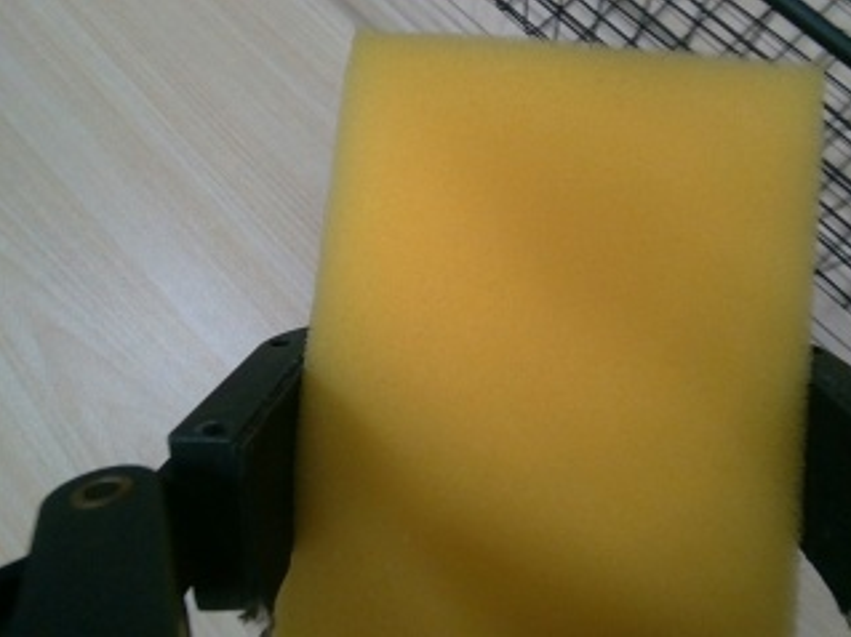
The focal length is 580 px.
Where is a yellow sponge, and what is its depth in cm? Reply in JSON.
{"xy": [566, 345], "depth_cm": 6.9}
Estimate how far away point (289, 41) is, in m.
0.202
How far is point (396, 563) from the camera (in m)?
0.070
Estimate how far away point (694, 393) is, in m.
0.068
